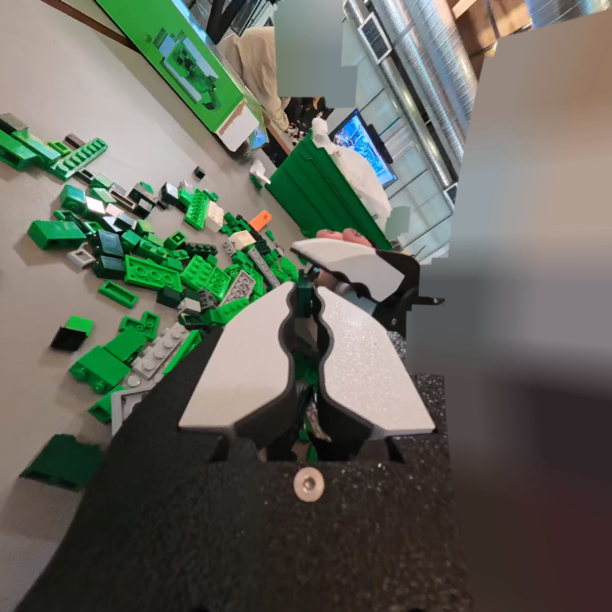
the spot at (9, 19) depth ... 0.182 metres.
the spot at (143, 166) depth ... 0.214 metres.
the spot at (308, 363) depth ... 0.232 metres.
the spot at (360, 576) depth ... 0.039 metres.
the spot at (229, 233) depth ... 0.265 metres.
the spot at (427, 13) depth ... 3.388 metres.
